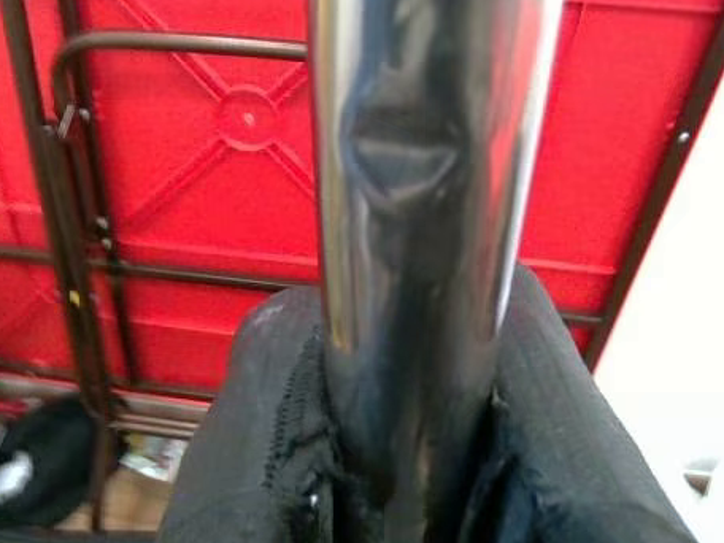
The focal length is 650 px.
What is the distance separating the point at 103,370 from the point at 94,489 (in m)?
0.18

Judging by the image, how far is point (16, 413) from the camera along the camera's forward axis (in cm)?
101.8

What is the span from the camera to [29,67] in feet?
1.84

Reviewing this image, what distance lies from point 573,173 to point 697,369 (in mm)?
390

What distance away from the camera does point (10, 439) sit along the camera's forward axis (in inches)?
38.08

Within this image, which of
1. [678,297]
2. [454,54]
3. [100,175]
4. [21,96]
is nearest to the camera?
[454,54]

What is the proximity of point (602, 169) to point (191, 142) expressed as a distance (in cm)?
42.8

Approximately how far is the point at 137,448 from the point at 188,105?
2.070 feet

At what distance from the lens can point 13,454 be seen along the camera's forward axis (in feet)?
3.14

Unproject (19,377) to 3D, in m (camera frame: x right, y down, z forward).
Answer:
(-0.497, 0.154, 0.908)

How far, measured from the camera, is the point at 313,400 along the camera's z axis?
7.9 centimetres

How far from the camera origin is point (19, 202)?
74.1cm

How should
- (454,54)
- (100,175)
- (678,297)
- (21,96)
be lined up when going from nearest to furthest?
(454,54), (21,96), (100,175), (678,297)

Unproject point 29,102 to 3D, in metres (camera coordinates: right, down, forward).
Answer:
(-0.315, -0.160, 0.578)

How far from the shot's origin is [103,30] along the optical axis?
0.56 m

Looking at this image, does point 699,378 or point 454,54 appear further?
point 699,378

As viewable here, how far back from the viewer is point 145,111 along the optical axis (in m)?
0.65

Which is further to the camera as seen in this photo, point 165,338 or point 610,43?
point 165,338

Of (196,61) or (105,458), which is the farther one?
(105,458)

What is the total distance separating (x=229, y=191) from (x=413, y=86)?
2.145 feet

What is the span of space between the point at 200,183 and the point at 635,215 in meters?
0.47

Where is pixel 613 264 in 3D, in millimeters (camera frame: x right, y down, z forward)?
(280, -9, 747)

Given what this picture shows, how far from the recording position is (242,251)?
0.75m
